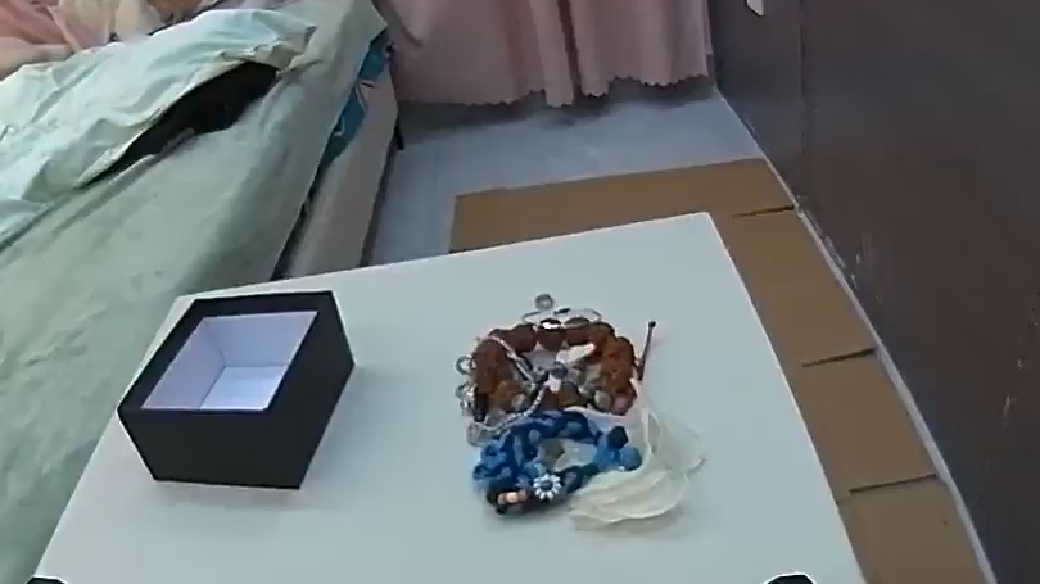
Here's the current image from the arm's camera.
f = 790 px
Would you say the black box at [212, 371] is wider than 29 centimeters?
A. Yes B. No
B
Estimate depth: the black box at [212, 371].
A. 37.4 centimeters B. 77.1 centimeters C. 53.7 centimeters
C
